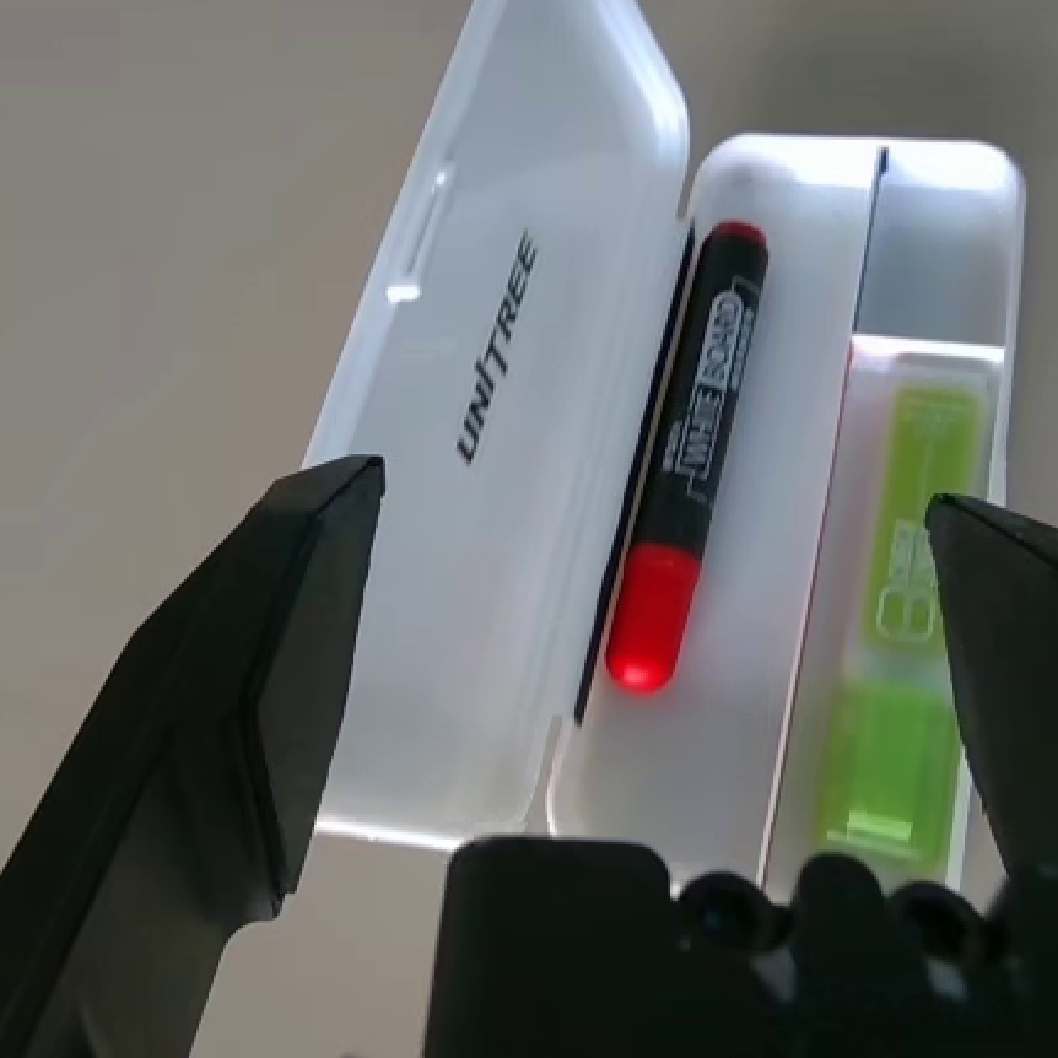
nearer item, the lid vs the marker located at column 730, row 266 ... The lid.
